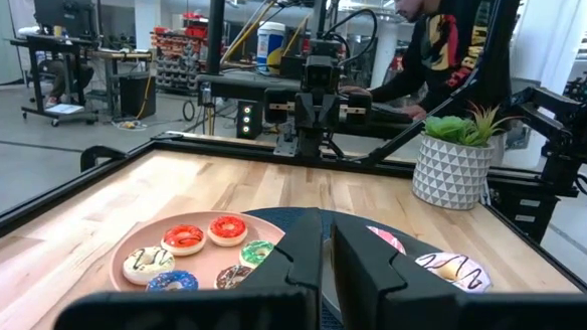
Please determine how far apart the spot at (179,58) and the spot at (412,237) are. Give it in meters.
They're about 4.15 metres apart.
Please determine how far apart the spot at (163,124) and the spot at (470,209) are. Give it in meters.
They're about 3.22 metres apart.
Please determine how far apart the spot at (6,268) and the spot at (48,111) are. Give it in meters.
They're about 3.55 metres apart.
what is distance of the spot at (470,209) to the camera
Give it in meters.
It's 0.56 metres away.
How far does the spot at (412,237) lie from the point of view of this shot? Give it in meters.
0.44 metres.
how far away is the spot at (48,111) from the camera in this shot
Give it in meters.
3.14 metres from the camera.
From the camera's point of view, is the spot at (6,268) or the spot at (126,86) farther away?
The spot at (126,86), I'd say.
